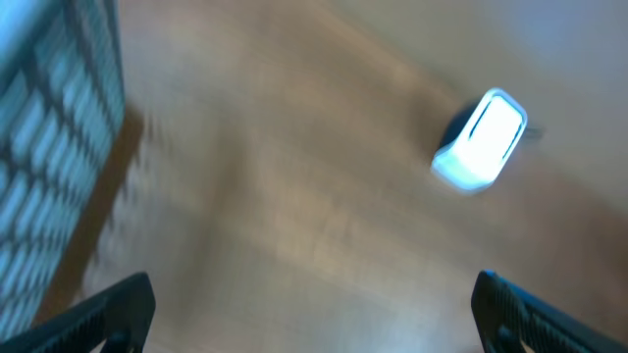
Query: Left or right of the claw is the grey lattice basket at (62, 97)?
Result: Left.
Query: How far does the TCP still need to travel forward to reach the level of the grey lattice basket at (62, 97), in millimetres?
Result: 105 millimetres.
